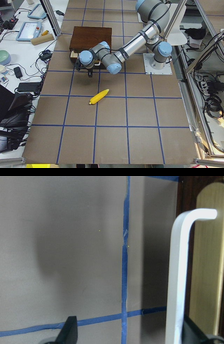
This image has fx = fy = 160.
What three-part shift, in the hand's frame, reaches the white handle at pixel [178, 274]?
4.3 centimetres to the right / 4.8 centimetres up / 1.8 centimetres back
